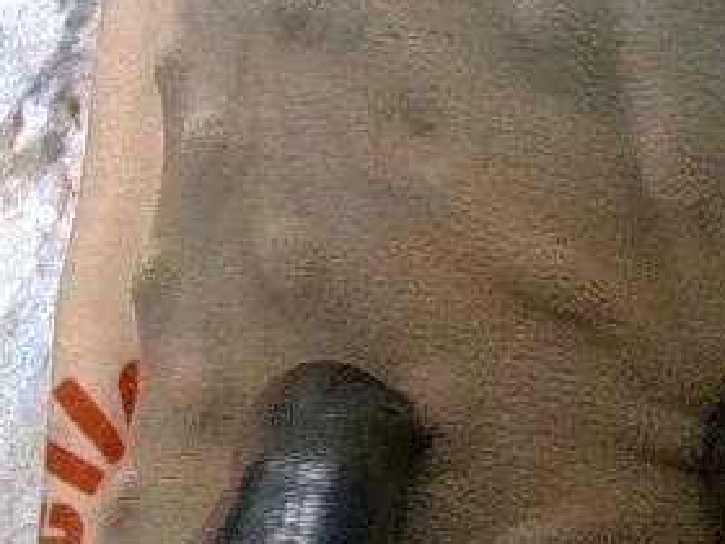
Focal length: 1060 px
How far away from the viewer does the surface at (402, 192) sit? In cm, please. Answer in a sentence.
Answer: It's 10.0 cm away.
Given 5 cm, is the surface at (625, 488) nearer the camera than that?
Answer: no
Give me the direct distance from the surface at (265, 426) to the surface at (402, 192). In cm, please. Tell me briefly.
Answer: Roughly 2.6 cm.
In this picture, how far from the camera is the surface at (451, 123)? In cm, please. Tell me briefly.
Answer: About 10.0 cm from the camera.
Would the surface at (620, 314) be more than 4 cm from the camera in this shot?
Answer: yes
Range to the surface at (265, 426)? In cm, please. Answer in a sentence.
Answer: The depth is 8.9 cm.
